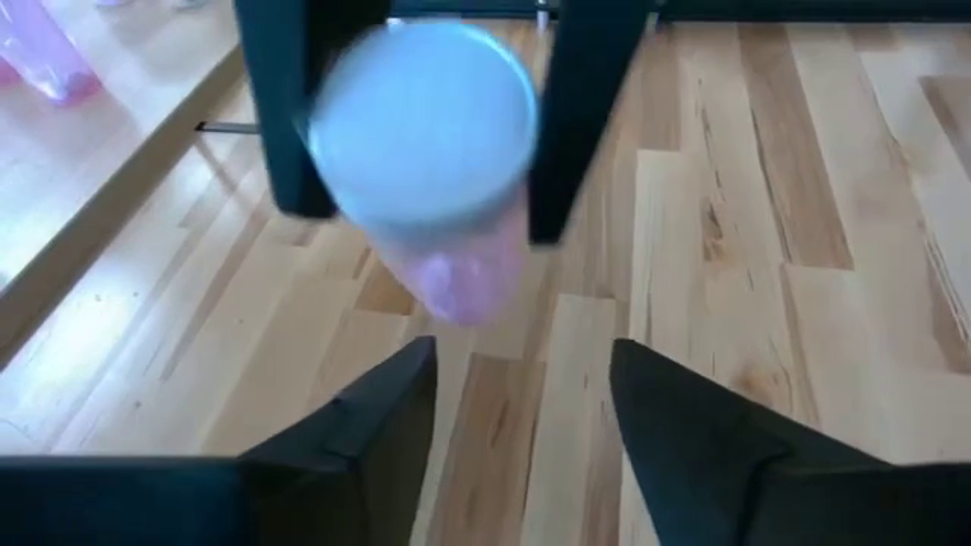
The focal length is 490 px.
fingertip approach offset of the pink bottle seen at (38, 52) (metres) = 0.124
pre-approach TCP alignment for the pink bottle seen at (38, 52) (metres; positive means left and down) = 0.196, -0.074
